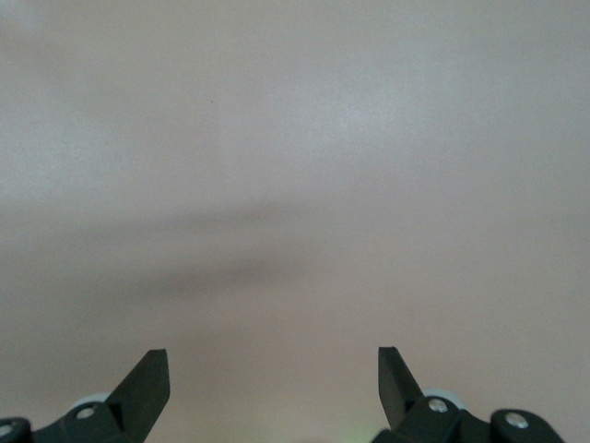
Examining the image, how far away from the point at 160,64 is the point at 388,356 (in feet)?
1.905

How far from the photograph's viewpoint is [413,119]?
57.7cm

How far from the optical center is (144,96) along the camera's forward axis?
0.574 metres

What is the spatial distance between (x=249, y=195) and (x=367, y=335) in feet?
1.086

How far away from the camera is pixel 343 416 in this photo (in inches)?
26.91

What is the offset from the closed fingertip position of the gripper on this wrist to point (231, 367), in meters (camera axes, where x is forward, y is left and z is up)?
(0.502, 0.112, -0.211)

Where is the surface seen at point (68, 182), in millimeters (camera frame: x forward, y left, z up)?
(601, 389, 69)

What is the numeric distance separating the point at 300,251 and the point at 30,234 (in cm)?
47.3

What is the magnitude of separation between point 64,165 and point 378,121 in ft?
1.737

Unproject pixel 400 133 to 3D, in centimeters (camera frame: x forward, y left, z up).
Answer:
(58.1, -16.8, 14.6)

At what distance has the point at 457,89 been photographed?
56.7 centimetres

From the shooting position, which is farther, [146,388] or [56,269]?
[56,269]

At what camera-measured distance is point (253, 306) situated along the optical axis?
64.2 cm

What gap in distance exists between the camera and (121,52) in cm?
56.1

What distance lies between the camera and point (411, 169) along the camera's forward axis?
592mm

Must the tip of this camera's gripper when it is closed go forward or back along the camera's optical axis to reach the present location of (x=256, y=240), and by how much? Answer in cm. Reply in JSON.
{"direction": "forward", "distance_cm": 45.5}

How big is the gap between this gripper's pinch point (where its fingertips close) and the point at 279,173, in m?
0.455

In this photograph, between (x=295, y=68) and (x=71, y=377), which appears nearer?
(x=295, y=68)

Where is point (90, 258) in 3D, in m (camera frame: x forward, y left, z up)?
(0.627, 0.366, -0.064)

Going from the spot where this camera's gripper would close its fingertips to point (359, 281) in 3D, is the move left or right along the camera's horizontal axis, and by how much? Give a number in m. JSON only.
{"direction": "right", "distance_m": 0.121}

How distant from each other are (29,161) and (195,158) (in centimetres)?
28.2

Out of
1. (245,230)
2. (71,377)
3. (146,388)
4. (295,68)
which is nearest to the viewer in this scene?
(146,388)

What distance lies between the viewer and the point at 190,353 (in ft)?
2.168

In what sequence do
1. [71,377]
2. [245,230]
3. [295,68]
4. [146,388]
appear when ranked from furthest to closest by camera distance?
1. [71,377]
2. [245,230]
3. [295,68]
4. [146,388]

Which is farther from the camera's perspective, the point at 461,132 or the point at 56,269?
the point at 56,269

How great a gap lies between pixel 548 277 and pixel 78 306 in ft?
2.776

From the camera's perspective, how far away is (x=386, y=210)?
23.86 inches
